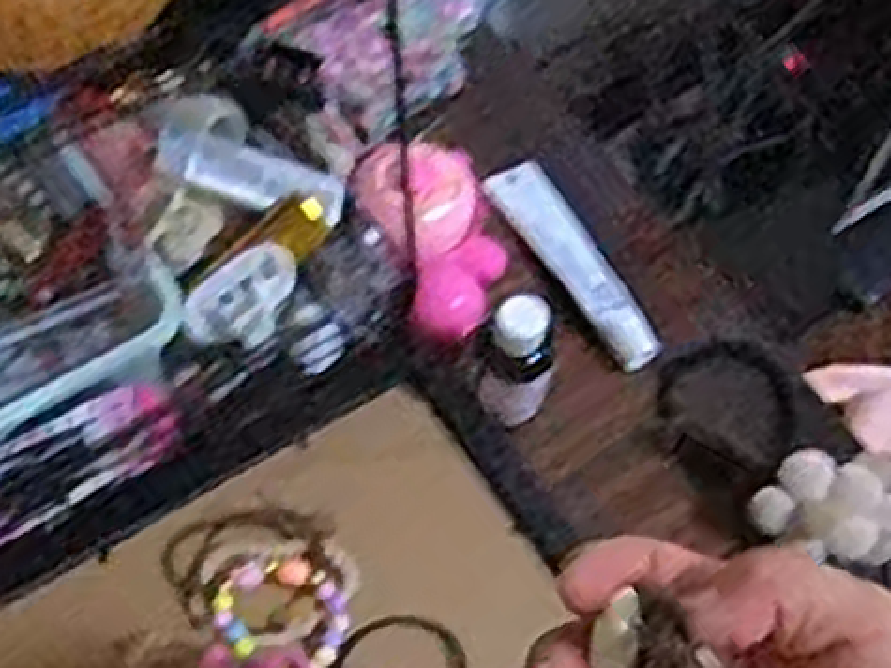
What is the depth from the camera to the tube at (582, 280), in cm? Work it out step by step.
Edge pixels: (504, 170), (650, 365)
Real size parallel to the image plane ≈ 11.3 cm
Size in the image = √((650 - 504)² + (365 - 170)²) = 244 px
Focal length ≈ 1380 px
Depth = focal length · real size / size in the image = 1380 · 11.3 / 244 = 63.9 cm
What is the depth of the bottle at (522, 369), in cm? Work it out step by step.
Edge pixels: (523, 291), (512, 430)
Real size parallel to the image plane ≈ 5.7 cm
Size in the image = √((523 - 512)² + (430 - 291)²) = 139 px
Depth = focal length · real size / size in the image = 1380 · 5.7 / 139 = 56.6 cm
